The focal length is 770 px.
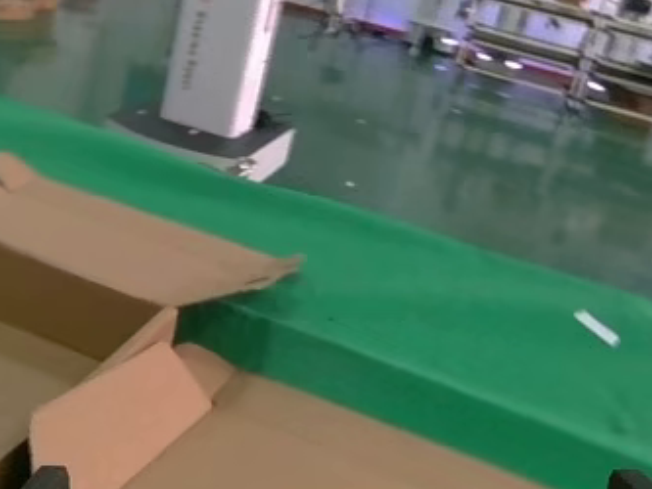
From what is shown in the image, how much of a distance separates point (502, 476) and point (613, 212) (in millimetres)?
3570

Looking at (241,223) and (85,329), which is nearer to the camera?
(85,329)

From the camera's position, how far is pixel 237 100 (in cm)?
259.8

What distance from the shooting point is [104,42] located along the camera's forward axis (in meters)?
4.524

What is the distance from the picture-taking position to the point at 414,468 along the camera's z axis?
46.5 centimetres

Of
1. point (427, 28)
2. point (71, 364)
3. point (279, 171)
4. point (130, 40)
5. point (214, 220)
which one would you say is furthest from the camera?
point (427, 28)

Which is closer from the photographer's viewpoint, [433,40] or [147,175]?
[147,175]

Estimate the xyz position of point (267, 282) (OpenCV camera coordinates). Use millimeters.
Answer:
(-42, 26, 546)

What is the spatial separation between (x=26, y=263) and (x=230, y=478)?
0.192 metres

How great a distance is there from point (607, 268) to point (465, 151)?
1250 millimetres

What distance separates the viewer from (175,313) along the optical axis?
17.79 inches

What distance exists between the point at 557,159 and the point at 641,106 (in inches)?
69.92

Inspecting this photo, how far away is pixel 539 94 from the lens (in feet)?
19.206

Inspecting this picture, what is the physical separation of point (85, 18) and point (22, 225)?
15.985 ft

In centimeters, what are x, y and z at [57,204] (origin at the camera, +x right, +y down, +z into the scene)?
(-24.0, -3.6, 67.2)

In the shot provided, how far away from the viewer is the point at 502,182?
3836 mm

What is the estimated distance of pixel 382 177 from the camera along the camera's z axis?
352.2 cm

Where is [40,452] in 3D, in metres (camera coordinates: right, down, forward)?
(-0.117, 0.085, 0.315)

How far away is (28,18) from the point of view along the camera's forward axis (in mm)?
4712

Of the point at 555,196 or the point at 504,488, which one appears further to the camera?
the point at 555,196

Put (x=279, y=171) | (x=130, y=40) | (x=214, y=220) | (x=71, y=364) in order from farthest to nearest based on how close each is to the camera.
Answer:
(x=130, y=40) > (x=279, y=171) > (x=214, y=220) > (x=71, y=364)

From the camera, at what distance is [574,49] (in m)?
5.768

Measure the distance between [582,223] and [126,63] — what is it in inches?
101.40
